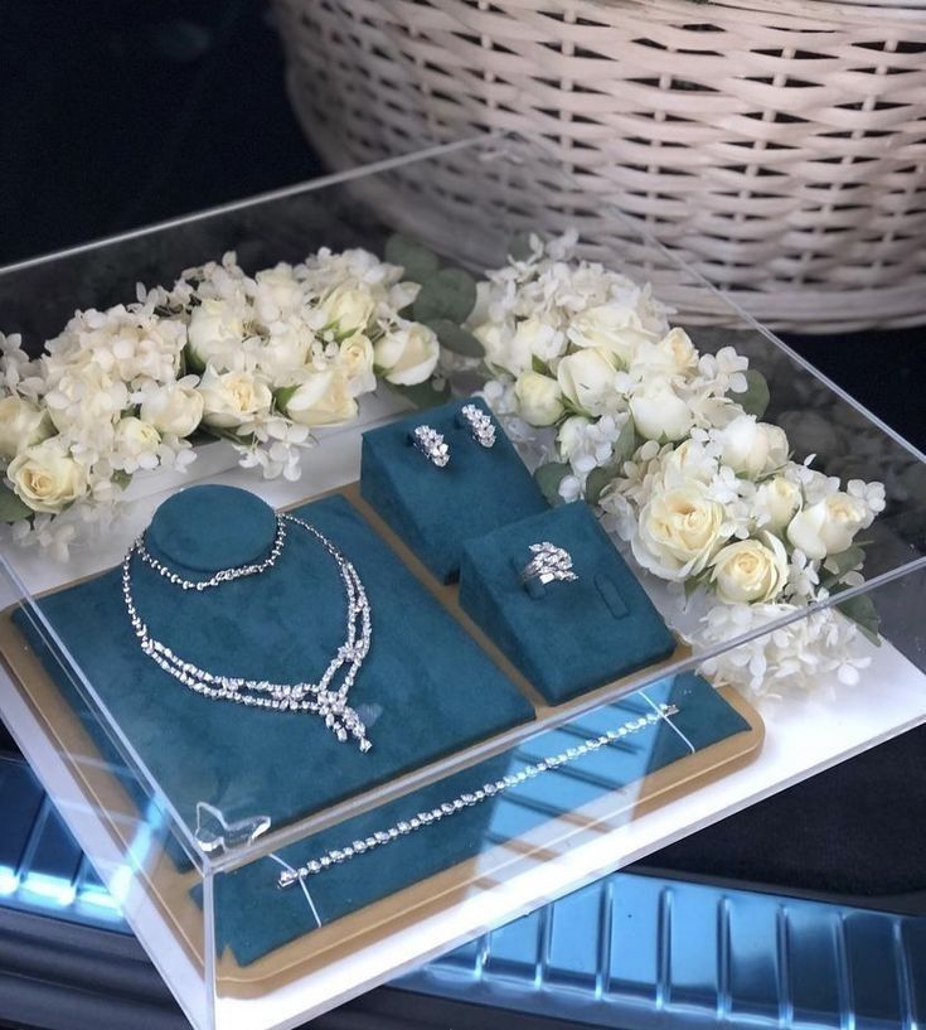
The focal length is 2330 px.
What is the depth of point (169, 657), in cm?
93.5
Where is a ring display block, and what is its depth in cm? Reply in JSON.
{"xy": [561, 610], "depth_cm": 95.5}
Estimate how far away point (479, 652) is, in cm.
95.6
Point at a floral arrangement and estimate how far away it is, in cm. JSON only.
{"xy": [677, 462], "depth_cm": 97.1}
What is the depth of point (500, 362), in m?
1.06
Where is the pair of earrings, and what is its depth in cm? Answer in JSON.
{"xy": [441, 446], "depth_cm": 100.8}
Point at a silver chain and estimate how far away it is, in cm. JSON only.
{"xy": [470, 798], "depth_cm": 88.8}
